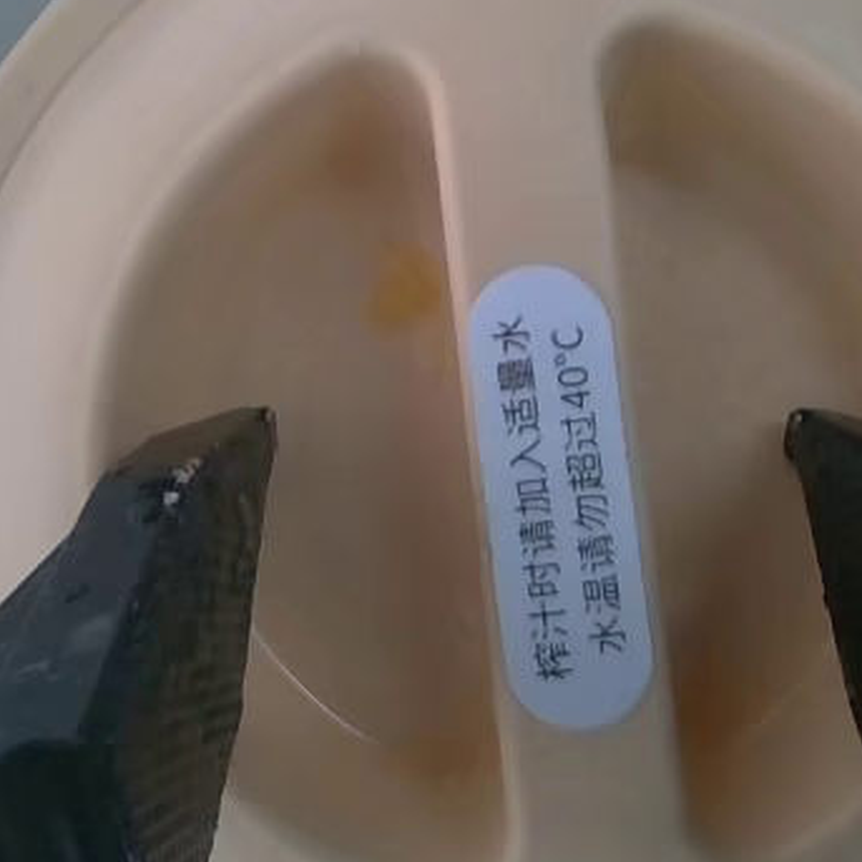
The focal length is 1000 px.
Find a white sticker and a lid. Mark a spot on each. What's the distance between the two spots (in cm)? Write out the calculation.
White sticker: at (544, 368), depth ≈ 9.0 cm
Lid: at (536, 136), depth ≈ 9.7 cm
Gap across the image ≈ 2.3 cm
Depth gap = 9.7 - 9.0 = 0.7 cm
Straight-line distance = sqrt(gap across the image^2 + depth gap^2) = sqrt(2.3^2 + 0.7^2) = 2.4 cm
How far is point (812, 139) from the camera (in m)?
0.106
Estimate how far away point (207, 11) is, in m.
0.106
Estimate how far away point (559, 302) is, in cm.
9.1
